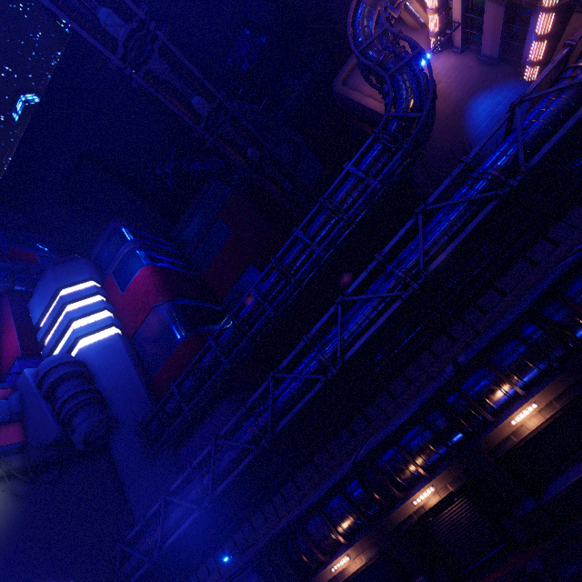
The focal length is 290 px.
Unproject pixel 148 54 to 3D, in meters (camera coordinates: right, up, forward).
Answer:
(-6.99, 11.64, 14.30)

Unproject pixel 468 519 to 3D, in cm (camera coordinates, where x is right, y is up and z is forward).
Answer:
(698, -898, 1142)

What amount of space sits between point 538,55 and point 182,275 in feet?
113

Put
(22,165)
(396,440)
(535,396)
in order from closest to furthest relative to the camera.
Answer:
(535,396) < (396,440) < (22,165)

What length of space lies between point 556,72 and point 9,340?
160 ft

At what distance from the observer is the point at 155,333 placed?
2788 cm

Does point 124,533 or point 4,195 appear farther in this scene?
point 4,195

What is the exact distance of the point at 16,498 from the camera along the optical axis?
17516mm

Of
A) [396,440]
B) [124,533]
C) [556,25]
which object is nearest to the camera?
[396,440]

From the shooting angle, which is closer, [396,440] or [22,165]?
[396,440]

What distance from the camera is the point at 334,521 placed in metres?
13.4

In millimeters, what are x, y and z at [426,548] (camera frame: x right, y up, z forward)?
(5555, -10534, 11891)

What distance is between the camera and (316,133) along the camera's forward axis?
54.8 meters

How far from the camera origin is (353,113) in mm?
27578

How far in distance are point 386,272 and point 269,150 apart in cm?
1393

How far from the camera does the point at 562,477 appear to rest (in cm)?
1016

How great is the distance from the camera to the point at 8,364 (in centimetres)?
3153

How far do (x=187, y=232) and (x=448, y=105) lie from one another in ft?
106

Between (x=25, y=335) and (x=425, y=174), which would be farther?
(x=25, y=335)

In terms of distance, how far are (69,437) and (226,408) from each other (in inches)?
455

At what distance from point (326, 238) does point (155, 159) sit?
194 ft

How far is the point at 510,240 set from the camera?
12812 millimetres

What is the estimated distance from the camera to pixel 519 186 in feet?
38.4
